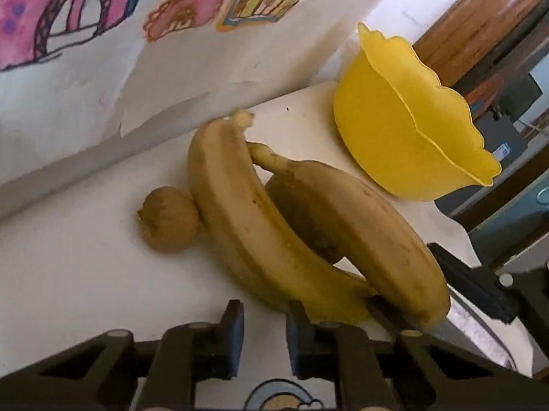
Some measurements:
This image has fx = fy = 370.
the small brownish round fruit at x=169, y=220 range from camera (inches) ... 6.3
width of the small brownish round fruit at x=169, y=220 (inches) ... 1.1
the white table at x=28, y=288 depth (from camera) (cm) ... 11.5
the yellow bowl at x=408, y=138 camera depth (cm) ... 29.7
